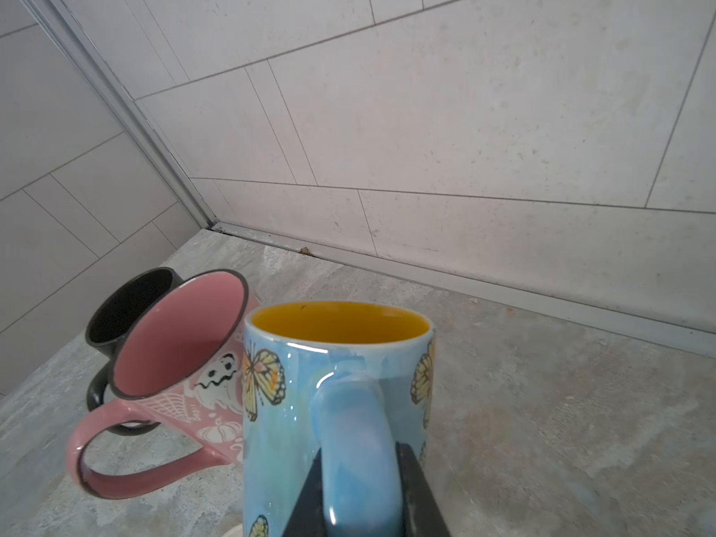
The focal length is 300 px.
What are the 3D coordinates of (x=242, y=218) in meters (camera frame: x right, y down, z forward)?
(-0.207, -0.081, 0.556)

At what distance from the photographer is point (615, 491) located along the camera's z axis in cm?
15.4

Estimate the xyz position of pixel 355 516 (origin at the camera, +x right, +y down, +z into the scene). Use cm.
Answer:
(0.0, 4.8, 5.9)

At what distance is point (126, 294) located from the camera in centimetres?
29.2

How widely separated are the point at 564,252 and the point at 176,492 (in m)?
0.359

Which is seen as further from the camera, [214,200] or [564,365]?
[214,200]

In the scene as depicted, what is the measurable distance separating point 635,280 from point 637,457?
0.120 meters

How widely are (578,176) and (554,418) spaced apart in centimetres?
15.0

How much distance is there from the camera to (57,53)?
449 millimetres

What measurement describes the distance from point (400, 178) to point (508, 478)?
0.236 meters

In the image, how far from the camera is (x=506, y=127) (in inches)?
8.32

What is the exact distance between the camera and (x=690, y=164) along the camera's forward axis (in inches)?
6.63

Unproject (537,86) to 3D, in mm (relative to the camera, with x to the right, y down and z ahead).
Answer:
(109, -102, 188)

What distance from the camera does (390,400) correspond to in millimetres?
100

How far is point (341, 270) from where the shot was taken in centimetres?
36.0

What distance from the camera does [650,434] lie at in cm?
16.6

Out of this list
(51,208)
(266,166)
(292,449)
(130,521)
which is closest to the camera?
(292,449)

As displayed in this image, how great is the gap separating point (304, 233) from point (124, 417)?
0.328 meters

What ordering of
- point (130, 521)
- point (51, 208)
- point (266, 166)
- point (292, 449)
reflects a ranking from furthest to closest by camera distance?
point (51, 208) → point (266, 166) → point (130, 521) → point (292, 449)

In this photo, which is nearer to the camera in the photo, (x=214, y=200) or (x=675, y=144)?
(x=675, y=144)

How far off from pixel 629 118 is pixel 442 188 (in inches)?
4.99

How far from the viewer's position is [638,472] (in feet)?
0.512
